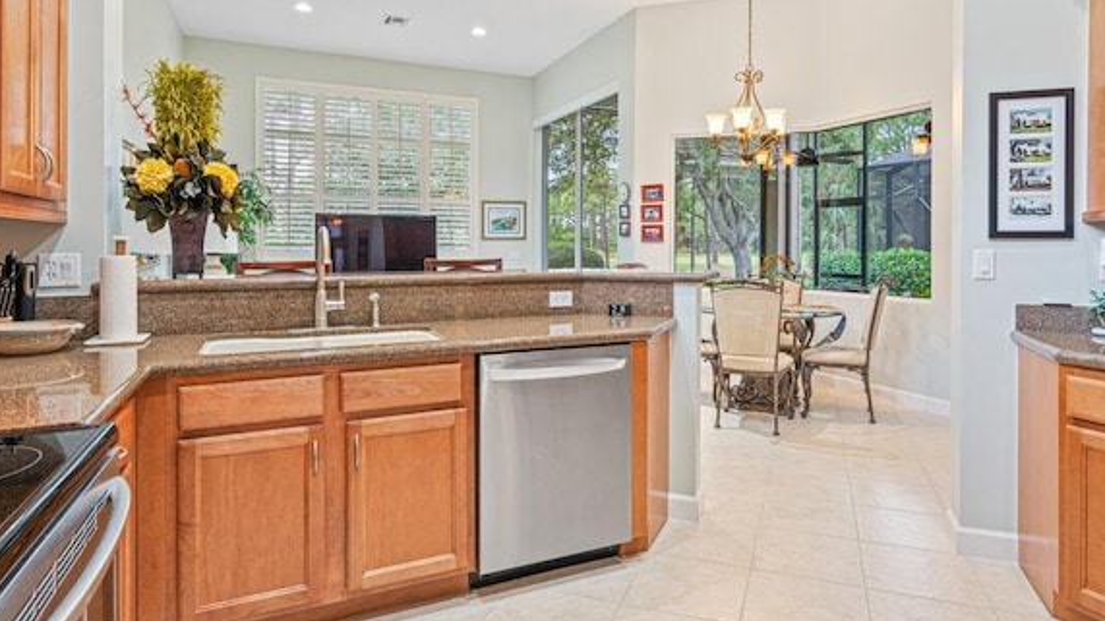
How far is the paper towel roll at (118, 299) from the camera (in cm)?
214.3
